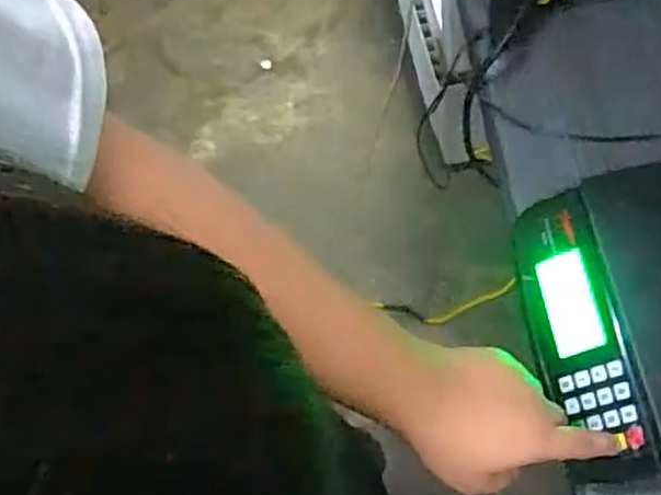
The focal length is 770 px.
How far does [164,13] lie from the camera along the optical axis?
173.3cm

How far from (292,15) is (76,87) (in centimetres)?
141.7

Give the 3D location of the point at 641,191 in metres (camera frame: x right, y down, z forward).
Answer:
(0.235, -0.043, 0.549)

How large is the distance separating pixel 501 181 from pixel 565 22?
0.507 ft

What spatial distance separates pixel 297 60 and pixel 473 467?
1.244 m

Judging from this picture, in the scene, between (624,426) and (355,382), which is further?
(624,426)

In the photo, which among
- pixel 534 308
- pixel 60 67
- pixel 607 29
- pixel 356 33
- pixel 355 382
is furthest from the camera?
pixel 356 33

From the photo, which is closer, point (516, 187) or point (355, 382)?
point (355, 382)

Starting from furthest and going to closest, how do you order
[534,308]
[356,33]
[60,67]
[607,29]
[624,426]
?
[356,33], [607,29], [534,308], [624,426], [60,67]

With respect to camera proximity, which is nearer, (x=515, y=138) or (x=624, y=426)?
(x=624, y=426)

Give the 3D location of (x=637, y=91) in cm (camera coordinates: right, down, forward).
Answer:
(26.8, -13.7, 63.6)

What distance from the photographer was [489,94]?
66.5 centimetres

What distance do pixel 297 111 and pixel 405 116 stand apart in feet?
0.773

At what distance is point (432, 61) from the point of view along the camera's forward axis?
1.220m

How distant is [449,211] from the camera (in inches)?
54.27

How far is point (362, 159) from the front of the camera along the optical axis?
4.961 feet

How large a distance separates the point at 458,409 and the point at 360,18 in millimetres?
1341

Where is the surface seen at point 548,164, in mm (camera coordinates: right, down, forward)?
(193, -73, 654)

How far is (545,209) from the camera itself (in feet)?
1.885

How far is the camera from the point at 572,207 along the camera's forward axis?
1.850 ft

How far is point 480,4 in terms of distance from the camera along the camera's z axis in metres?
0.691

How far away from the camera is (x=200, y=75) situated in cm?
166.9

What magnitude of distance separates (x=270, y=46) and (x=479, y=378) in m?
1.270
